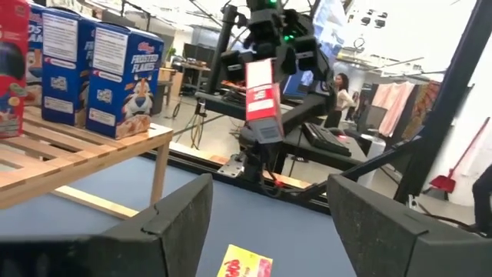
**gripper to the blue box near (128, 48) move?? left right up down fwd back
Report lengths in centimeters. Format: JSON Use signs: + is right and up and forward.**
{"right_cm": -13.7, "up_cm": 5.8, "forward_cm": 18.1}

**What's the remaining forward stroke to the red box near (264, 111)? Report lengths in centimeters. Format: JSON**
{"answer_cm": 24.8}

